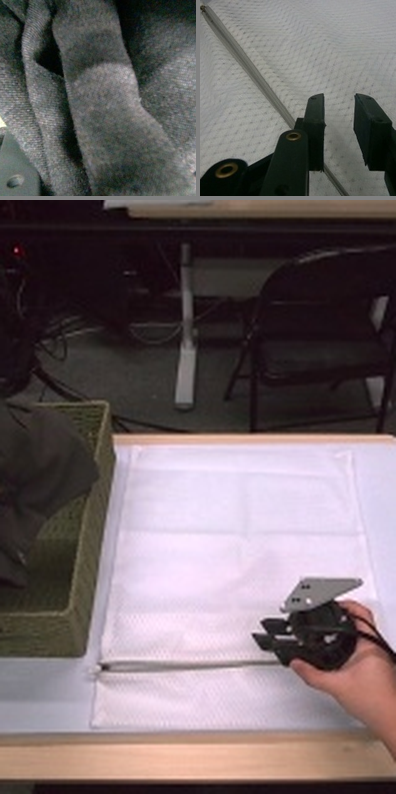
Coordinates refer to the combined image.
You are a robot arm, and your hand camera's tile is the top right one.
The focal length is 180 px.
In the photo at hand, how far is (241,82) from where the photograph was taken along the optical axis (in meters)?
0.176

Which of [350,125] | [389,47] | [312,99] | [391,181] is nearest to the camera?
[391,181]

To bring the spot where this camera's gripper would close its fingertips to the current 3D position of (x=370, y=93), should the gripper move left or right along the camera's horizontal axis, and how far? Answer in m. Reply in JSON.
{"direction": "right", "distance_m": 0.037}

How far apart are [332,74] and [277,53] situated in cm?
6.3

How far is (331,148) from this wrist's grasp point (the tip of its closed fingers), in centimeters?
4.0

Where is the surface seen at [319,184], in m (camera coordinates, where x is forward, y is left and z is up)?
(0.127, -0.016, -0.062)

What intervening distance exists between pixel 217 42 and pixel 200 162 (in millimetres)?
123

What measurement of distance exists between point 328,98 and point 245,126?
74 mm

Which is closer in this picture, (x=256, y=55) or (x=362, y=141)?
(x=362, y=141)

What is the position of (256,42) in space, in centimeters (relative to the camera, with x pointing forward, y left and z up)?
(19.2, 4.2, 5.8)

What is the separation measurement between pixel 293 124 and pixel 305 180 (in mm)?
98

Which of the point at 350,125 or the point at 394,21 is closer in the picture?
the point at 350,125

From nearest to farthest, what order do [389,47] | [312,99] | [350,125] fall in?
[312,99] < [350,125] < [389,47]

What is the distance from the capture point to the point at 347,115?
0.475 ft

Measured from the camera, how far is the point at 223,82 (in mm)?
179

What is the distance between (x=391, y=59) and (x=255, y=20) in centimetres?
15.8

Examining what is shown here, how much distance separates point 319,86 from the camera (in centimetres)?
16.3

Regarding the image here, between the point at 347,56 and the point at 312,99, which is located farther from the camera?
the point at 347,56

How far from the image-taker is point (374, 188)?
116mm

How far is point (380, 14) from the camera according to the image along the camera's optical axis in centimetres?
19.7

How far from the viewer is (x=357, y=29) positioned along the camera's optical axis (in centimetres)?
19.0

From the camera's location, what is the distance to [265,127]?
15.3 cm

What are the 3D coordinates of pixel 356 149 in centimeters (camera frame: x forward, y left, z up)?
(13.0, -4.5, -3.9)

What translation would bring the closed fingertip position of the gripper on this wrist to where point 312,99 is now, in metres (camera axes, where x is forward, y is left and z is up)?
(-0.012, 0.018, 0.006)

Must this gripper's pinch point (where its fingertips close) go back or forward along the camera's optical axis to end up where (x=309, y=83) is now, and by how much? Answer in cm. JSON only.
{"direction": "forward", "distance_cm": 5.7}

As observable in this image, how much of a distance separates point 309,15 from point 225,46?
101mm

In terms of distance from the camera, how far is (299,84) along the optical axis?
16.8 centimetres
